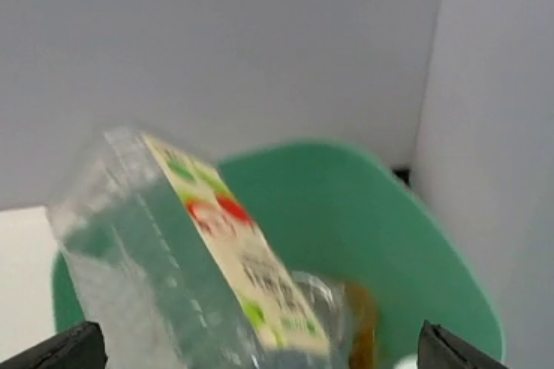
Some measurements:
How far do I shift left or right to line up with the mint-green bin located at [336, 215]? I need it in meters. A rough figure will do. I'd say 0.04 meters to the right.
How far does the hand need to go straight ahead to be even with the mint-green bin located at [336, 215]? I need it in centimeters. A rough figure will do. 20 centimeters forward.
